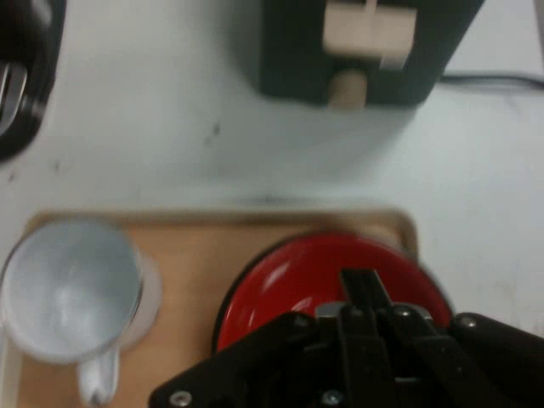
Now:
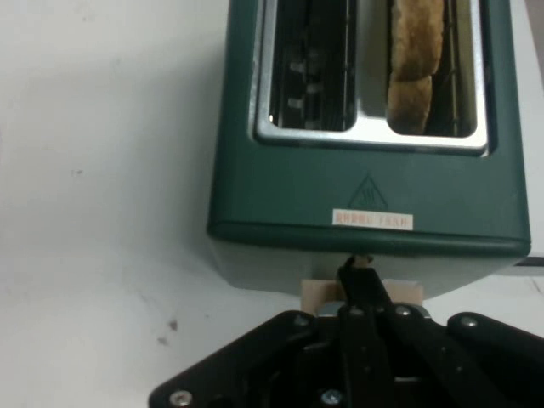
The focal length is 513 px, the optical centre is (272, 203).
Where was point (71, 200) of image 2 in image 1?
[129, 34]
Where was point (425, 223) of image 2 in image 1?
out of view
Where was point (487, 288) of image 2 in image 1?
[472, 104]
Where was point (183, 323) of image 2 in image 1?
[223, 129]
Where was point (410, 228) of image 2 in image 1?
out of view
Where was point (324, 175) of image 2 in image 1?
out of view
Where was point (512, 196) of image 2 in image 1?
out of view
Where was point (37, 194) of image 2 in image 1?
[101, 29]
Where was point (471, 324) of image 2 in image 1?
on the gripper
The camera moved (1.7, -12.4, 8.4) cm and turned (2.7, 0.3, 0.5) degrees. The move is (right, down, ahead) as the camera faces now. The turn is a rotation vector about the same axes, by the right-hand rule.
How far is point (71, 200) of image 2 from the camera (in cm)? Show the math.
In image 1: (129, 34)
Lens distortion: small
Corrected for the turn = (129, 34) rotated by (-2.7, -0.3, -0.5) degrees = (127, 61)
Parallax in y = 61 - 200 = -139 px
Pixels from centre = 61 - 203 = -142 px
Depth = (focal length * move down - pixels from centre * move ahead) / parallax = (513 * (-12.4) - (-142) * 8.4) / (-139) = (-6361.2 - (-1192.8)) / (-139) = -5168.4 / (-139) = 37.2 cm
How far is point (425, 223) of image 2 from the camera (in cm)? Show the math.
In image 1: out of view, so can't triangulate
Estimated depth ≈ 19.5 cm
